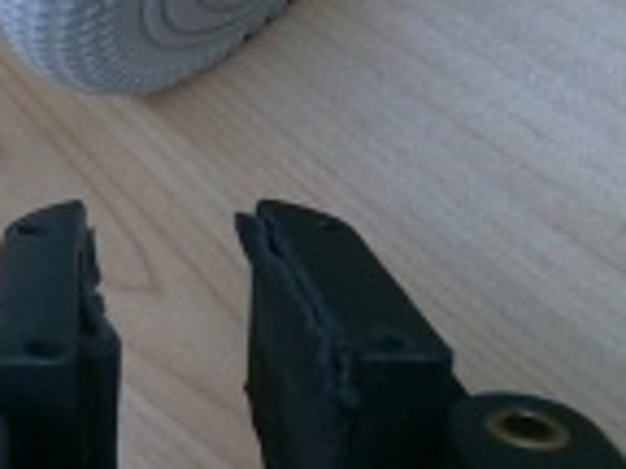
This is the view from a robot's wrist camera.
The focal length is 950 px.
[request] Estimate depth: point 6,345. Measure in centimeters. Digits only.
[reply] 7.2
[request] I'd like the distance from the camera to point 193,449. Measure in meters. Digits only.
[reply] 0.167
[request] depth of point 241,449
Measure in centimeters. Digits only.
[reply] 16.8
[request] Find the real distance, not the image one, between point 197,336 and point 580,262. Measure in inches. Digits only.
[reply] 2.6
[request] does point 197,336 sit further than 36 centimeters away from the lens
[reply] no
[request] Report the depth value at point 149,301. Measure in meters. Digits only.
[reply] 0.170
